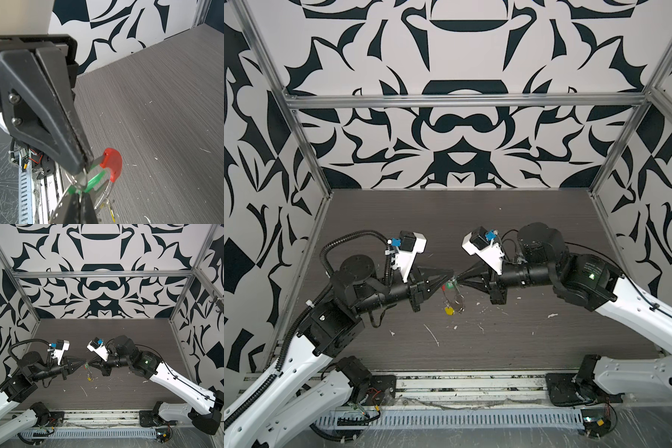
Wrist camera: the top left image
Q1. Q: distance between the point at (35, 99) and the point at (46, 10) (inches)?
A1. 2.6 in

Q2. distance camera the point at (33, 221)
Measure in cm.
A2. 36.4 cm

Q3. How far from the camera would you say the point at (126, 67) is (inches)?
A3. 25.6 in

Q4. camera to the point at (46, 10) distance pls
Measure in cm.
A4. 10.6 cm

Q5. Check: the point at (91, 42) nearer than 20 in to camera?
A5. no

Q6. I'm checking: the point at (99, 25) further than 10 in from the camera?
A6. yes

